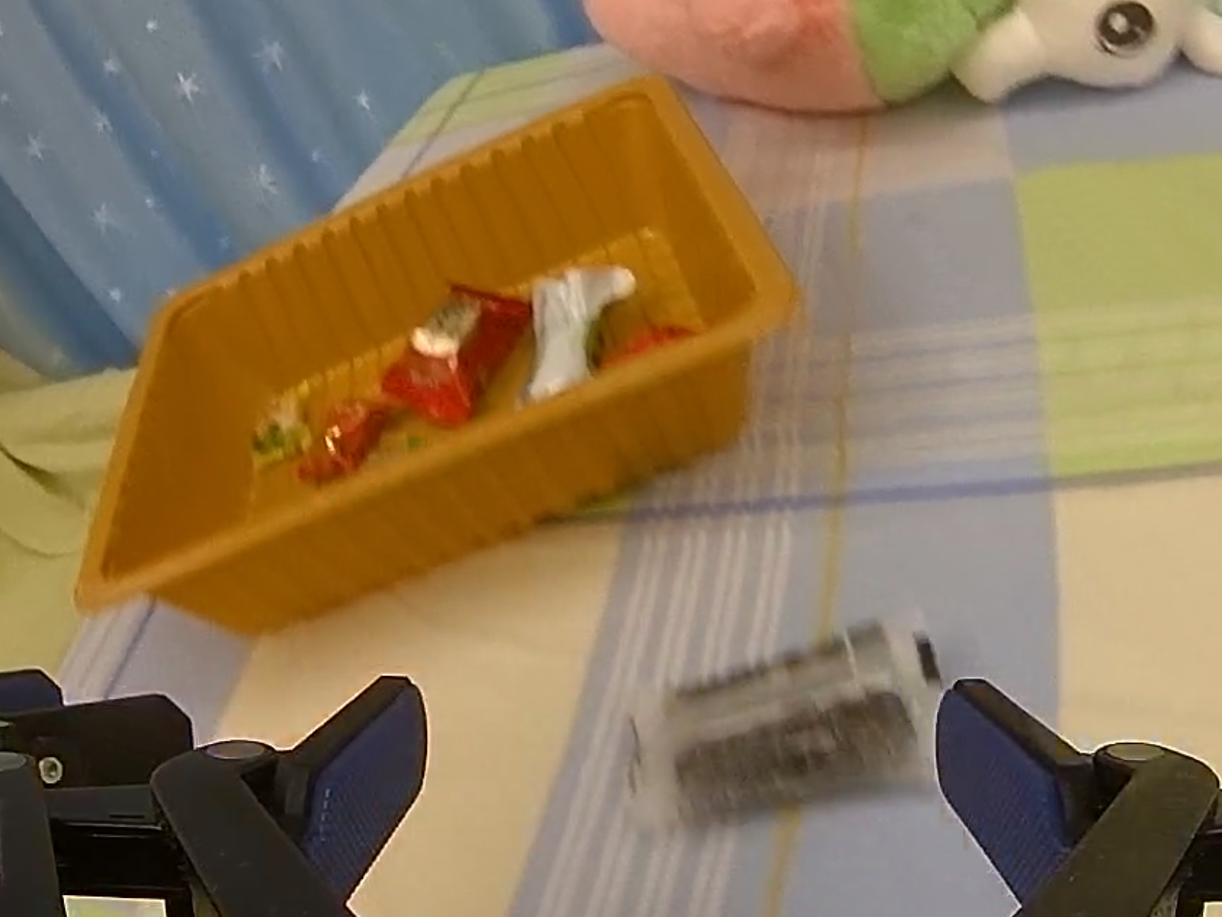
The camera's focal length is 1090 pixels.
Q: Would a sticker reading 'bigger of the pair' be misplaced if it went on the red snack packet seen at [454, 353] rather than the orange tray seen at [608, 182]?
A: yes
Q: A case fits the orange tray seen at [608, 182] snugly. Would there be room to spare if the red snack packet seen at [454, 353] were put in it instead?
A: yes
